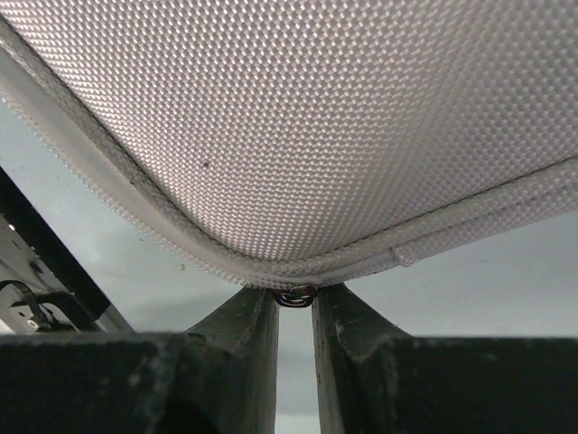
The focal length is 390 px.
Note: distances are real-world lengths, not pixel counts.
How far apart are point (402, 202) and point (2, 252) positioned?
0.33m

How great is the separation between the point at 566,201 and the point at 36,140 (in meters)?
0.26

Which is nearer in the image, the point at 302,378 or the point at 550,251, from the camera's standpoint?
the point at 550,251

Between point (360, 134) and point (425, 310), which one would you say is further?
point (425, 310)

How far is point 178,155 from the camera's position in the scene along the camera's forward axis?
9.8 centimetres

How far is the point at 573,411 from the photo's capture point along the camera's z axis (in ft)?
0.10

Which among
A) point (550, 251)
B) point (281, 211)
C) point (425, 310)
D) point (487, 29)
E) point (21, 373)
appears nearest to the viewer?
point (21, 373)

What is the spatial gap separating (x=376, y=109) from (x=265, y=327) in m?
0.06

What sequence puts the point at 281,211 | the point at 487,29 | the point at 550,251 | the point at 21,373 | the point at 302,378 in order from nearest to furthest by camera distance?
the point at 21,373 → the point at 487,29 → the point at 281,211 → the point at 550,251 → the point at 302,378

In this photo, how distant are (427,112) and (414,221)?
0.095 feet

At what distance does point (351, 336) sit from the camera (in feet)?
0.24

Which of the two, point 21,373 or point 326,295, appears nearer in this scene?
point 21,373

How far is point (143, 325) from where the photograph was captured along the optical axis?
12.44 inches

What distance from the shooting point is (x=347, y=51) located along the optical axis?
0.275 feet

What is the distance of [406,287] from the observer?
21.5cm

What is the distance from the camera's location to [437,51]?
8.4 centimetres

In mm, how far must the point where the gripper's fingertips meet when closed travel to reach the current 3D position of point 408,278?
89

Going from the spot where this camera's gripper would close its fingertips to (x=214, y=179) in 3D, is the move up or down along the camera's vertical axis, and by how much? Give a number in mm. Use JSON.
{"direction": "up", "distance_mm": 27}

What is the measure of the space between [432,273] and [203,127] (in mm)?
156

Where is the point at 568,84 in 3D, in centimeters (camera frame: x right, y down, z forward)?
(6.2, -2.9, 8.4)

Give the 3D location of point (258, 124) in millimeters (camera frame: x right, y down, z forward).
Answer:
(-7, -22, 92)

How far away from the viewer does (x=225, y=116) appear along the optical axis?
92mm

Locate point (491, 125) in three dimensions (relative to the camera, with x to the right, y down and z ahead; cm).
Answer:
(4.8, -2.2, 9.1)

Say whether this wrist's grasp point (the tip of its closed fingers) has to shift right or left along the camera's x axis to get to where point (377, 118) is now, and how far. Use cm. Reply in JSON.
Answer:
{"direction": "right", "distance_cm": 1.8}

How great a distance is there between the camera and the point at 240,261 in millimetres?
110

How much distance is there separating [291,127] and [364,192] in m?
0.03

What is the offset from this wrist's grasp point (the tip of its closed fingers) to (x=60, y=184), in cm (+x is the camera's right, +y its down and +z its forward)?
(-14.8, -3.8, 9.9)
